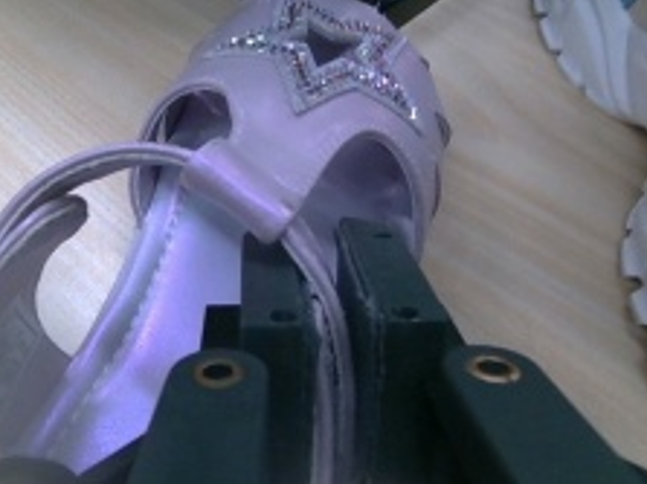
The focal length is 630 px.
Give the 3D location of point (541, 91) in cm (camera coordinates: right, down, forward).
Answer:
(6.8, -4.8, 20.7)

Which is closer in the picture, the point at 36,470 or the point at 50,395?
the point at 36,470

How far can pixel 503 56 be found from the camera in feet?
0.705

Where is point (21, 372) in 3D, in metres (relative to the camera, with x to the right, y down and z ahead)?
(-0.053, 0.023, 0.105)

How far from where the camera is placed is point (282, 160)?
0.095 meters

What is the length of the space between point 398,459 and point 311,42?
3.21 inches

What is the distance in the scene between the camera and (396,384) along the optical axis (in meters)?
0.078

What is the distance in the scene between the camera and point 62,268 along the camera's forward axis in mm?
150

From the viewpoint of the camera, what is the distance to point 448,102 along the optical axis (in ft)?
0.654

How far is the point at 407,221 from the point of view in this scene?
0.126 m

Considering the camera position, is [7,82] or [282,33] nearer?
[282,33]

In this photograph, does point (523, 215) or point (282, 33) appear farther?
point (523, 215)

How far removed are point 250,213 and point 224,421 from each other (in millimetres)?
37

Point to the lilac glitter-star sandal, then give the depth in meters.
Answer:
(285,149), 0.096 meters

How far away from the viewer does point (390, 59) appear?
132 mm

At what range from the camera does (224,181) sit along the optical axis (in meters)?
0.090
